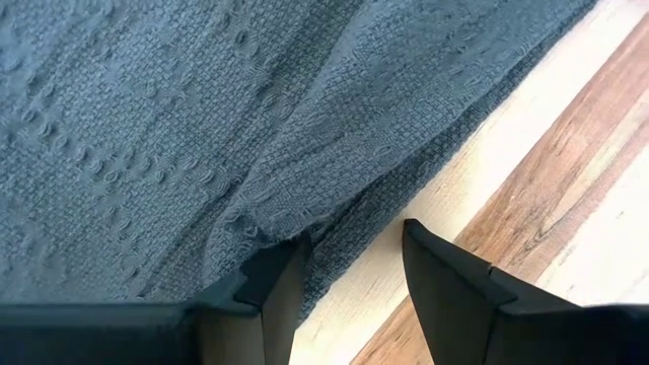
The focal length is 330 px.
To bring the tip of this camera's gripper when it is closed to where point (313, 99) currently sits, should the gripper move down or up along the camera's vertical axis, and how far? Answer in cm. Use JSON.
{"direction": "up", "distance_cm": 4.4}

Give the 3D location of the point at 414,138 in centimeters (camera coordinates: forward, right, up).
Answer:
(9.6, 2.6, 1.4)

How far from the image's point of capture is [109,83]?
0.10 meters

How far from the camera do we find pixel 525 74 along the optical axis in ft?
0.32

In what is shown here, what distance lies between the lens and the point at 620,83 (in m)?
0.10

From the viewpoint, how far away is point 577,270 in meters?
0.11

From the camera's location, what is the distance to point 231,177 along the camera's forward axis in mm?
101

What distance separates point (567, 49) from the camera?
0.324 ft

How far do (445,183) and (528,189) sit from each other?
1.10 inches

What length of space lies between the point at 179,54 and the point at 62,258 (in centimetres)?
7.5

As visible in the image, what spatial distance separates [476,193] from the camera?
0.354 feet

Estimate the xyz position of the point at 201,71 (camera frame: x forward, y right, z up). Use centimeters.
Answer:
(9.5, -3.6, 3.3)

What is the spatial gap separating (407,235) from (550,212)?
2.05 inches

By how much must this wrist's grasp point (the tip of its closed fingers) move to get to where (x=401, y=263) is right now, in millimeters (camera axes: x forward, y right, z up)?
(3, 15, -7)

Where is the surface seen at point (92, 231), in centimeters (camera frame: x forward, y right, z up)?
(10.3, -7.4, -1.4)

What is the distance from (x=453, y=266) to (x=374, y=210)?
0.03 m

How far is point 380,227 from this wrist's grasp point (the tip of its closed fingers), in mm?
10

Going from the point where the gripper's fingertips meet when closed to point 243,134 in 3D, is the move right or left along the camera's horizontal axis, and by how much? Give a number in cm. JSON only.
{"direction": "left", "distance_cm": 3.5}

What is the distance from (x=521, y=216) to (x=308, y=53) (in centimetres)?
8.7

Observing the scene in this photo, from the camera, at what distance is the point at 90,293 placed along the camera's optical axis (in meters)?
0.11

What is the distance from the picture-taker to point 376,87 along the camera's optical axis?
0.09 metres

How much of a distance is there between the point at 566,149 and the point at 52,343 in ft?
0.43
